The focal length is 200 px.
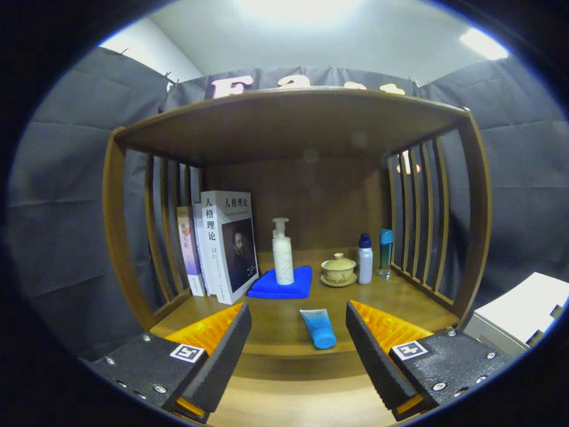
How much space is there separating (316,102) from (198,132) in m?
0.197

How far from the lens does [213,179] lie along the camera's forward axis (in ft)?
1.827

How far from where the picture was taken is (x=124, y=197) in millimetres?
699

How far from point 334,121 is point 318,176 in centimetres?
26.3

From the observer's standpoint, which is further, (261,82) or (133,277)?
(261,82)

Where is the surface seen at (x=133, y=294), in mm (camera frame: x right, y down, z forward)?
(-244, 144, 223)

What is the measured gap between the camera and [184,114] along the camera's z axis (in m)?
0.216

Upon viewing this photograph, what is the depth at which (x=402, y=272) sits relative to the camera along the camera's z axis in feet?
1.399

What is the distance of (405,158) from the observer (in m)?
0.410

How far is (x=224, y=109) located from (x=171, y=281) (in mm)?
391

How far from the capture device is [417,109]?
201 mm

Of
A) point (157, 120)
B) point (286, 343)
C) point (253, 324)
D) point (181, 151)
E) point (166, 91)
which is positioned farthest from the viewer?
point (166, 91)

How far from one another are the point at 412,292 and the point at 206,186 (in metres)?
0.628

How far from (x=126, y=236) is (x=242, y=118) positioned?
0.272 metres

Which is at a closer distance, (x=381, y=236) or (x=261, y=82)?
(x=381, y=236)

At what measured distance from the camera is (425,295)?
12.10 inches

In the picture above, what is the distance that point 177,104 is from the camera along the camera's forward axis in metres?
0.911

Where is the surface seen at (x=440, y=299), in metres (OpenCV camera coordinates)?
(0.295, 0.185, 0.258)

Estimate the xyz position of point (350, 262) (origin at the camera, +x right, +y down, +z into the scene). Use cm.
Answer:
(15.6, 13.2, 44.0)

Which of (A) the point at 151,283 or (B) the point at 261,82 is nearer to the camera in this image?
(A) the point at 151,283

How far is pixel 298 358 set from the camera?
0.667 feet

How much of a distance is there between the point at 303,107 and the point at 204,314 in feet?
1.459

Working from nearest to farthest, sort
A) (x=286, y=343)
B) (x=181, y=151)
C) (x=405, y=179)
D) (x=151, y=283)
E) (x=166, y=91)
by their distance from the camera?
(x=286, y=343) → (x=181, y=151) → (x=405, y=179) → (x=151, y=283) → (x=166, y=91)
